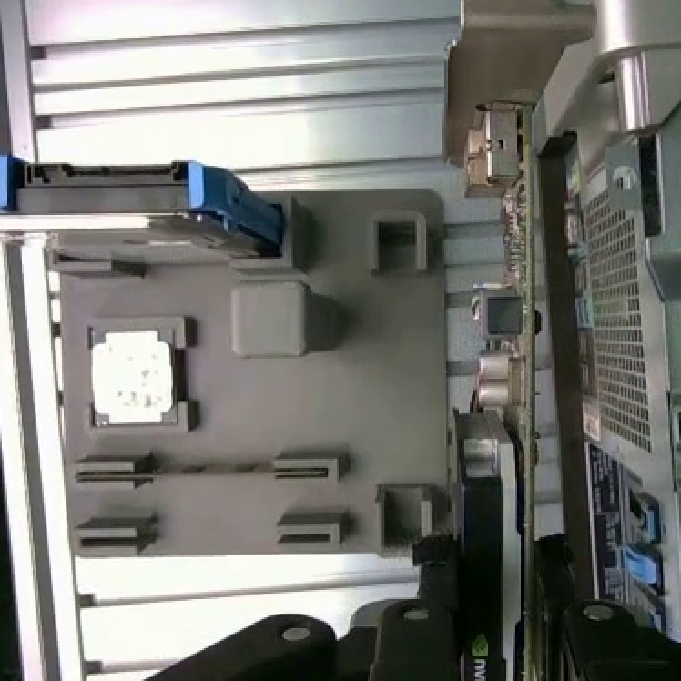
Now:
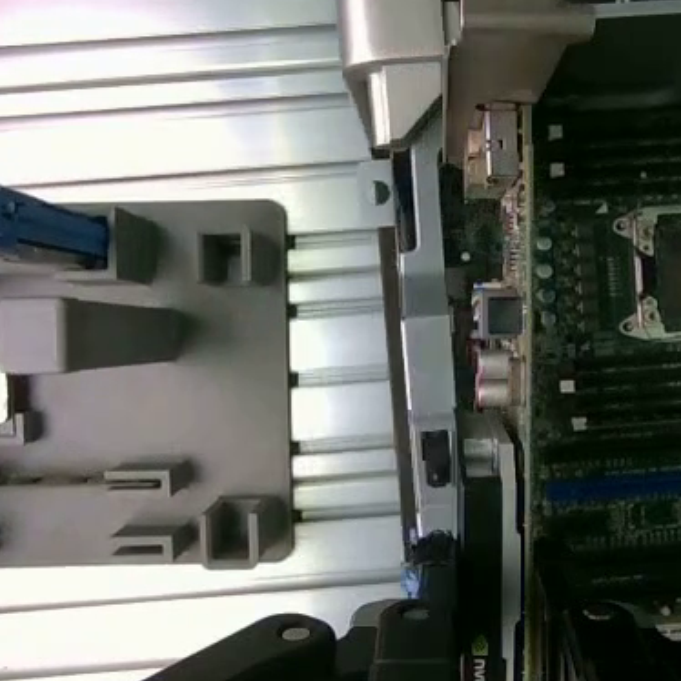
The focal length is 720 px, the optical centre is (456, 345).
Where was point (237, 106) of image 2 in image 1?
[395, 96]
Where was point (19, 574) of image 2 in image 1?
[176, 563]
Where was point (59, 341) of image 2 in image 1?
[299, 325]
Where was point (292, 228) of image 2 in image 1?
[446, 218]
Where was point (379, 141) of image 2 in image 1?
[630, 126]
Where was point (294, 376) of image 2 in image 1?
[450, 364]
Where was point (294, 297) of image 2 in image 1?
[449, 287]
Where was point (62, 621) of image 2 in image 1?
[217, 610]
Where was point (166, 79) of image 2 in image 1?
[324, 68]
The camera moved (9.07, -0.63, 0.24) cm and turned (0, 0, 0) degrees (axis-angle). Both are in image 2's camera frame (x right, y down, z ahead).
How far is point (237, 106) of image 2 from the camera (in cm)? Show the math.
In image 1: (395, 96)
Lens distortion: small
Without the rotation = (395, 96) rotated by (0, 0, 0) degrees = (395, 96)
Disparity in x = 395 - 237 = 158 px
Pixels from centre = 395 - 456 = -61 px
Depth = (focal length * move right - pixels from centre * move ahead) / disparity = (720 * 9.07 - (-61) * 0.24) / 158 = (6530.4 - (-14.64)) / 158 = 6545.04 / 158 = 41.4 cm
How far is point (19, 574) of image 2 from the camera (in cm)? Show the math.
In image 1: (176, 563)
Lens distortion: too large to triangulate
Estimated depth ≈ 41.7 cm
